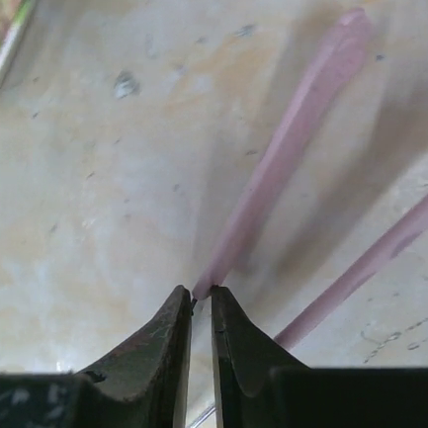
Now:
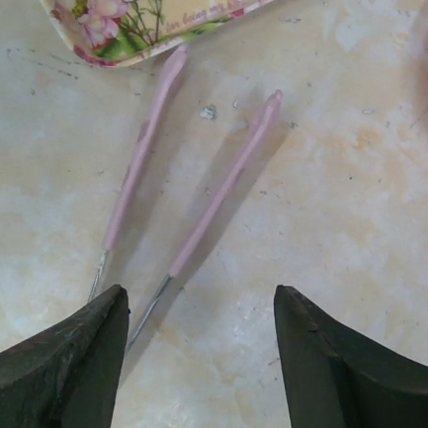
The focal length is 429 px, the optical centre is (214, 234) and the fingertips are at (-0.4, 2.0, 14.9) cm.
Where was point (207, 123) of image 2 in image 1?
[129, 101]
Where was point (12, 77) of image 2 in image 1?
out of view
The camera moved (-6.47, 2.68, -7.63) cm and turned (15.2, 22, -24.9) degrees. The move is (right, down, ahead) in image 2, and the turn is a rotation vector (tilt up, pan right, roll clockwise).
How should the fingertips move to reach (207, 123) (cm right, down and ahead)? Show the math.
Match in image 1: (129, 101)
Lens distortion: small
Without the rotation = (129, 101) rotated by (-15.2, -22, 24.9) degrees = (-1, 145)
Parallax in x = -1 - 207 = -208 px
Pixels from centre = -1 - 214 = -215 px
Depth = (focal length × move right - pixels from centre × move ahead) / parallax = (429 × (-6.47) - (-215) × (-7.63)) / (-208) = (-2775.63 - 1640.45) / (-208) = -4416.08 / (-208) = 21.2 cm
Right of the camera = (x - centre x) × depth / focal length = (207 - 214) × 21.2 / 429 = -0.3 cm
Down from the camera = (y - centre y) × depth / focal length = (123 - 234) × 21.2 / 429 = -5.5 cm
Offset = (right, down, depth) - fingertips = (-0.3, -5.5, 21.2) - (-0.4, 2.0, 14.9) = (0.1, -7.5, 6.3) cm
Between the fingers? no
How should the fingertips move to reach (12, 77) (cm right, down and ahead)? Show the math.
Match in image 1: out of view, so can't triangulate
Depth ≈ 19.8 cm
Right of the camera = (x - centre x) × depth / focal length = (12 - 214) × 19.8 / 429 = -9.3 cm
Down from the camera = (y - centre y) × depth / focal length = (77 - 234) × 19.8 / 429 = -7.2 cm
Offset = (right, down, depth) - fingertips = (-9.3, -7.2, 19.8) - (-0.4, 2.0, 14.9) = (-8.9, -9.2, 4.9) cm
Between the fingers? no
